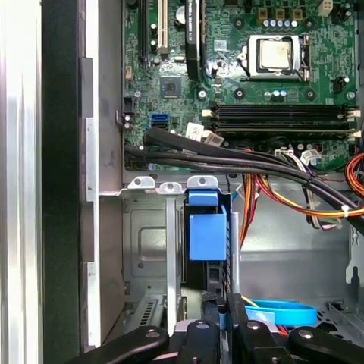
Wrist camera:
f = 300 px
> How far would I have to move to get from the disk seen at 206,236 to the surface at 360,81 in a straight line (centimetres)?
Approx. 26.8 centimetres
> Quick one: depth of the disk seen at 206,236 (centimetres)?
Approx. 16.7 centimetres
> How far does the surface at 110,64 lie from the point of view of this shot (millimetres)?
Approx. 268 millimetres
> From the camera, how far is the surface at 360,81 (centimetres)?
Approx. 31.0 centimetres
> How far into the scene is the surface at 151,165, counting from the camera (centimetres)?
Approx. 30.1 centimetres
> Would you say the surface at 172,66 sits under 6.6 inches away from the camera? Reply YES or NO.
NO
